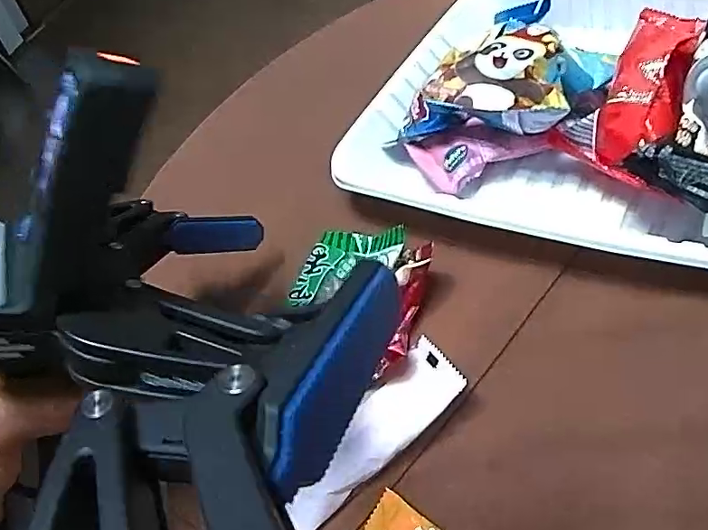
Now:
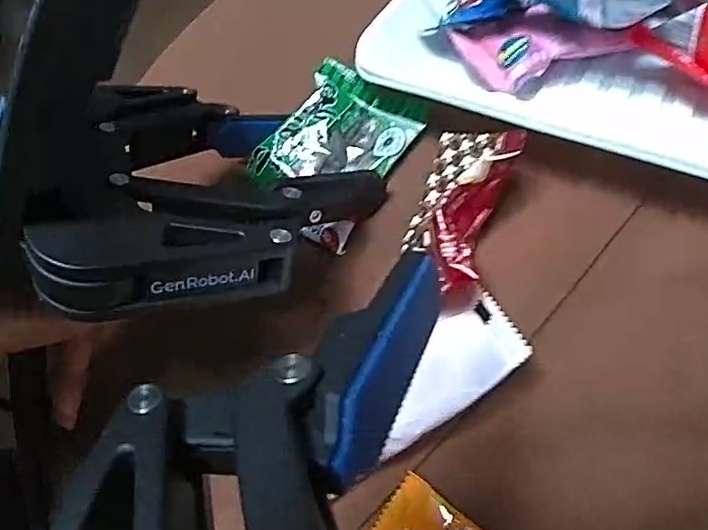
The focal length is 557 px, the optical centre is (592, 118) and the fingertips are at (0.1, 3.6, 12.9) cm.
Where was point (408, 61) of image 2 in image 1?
[373, 170]
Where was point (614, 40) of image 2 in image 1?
[535, 142]
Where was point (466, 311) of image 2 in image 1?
[406, 381]
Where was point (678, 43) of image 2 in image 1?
[583, 141]
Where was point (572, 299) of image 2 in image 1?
[506, 354]
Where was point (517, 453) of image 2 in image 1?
[466, 471]
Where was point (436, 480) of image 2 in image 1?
[407, 495]
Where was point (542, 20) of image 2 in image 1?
[478, 130]
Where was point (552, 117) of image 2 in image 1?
[484, 212]
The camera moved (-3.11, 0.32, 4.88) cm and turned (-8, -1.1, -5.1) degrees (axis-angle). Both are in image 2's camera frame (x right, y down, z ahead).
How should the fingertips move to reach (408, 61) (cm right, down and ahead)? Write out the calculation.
In image 1: (373, 170)
Lens distortion: too large to triangulate
Depth: about 24.3 cm
Right of the camera: about -8.4 cm
Down from the camera: about -2.6 cm
Offset = (right, down, depth) - fingertips = (-8.4, -2.6, 24.3) - (0.1, 3.6, 12.9) = (-8.5, -6.2, 11.4) cm
Between the fingers? no
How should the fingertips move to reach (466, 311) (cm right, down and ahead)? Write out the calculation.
In image 1: (406, 381)
Lens distortion: too large to triangulate
Depth: about 16.5 cm
Right of the camera: about -4.0 cm
Down from the camera: about 6.1 cm
Offset = (right, down, depth) - fingertips = (-4.0, 6.1, 16.5) - (0.1, 3.6, 12.9) = (-4.1, 2.5, 3.6) cm
Between the fingers? no
